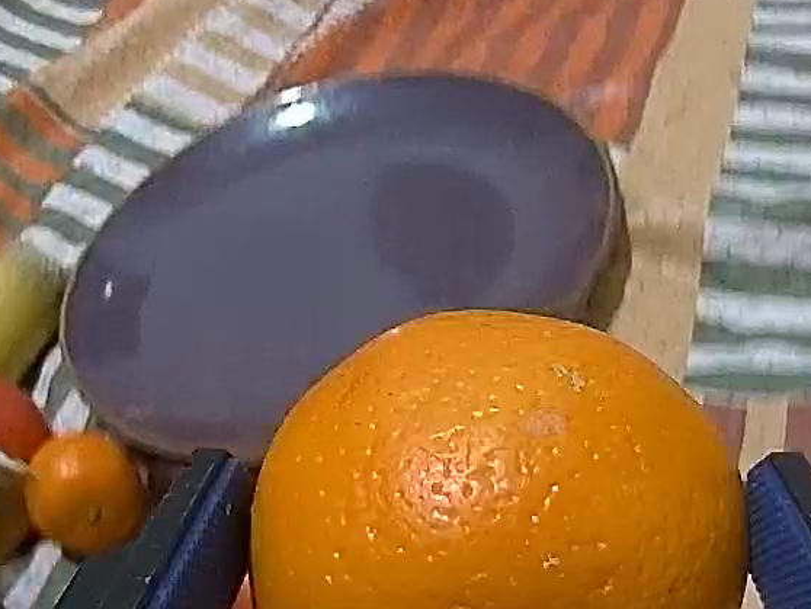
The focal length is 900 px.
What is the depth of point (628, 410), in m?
0.101
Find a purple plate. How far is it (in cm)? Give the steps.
Position in the image: (226, 301)
Opposite edges: (67, 364), (588, 138)
Span in the image = √((588 − 67)² + (364 − 138)²) = 568 px
True span ≈ 19.2 cm
Depth = focal length × true span ÷ span in the image = 900 × 19.2 ÷ 568 = 30.4 cm
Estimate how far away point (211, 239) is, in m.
0.319
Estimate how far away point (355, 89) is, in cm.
36.4
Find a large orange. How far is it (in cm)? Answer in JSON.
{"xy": [497, 537], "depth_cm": 9.1}
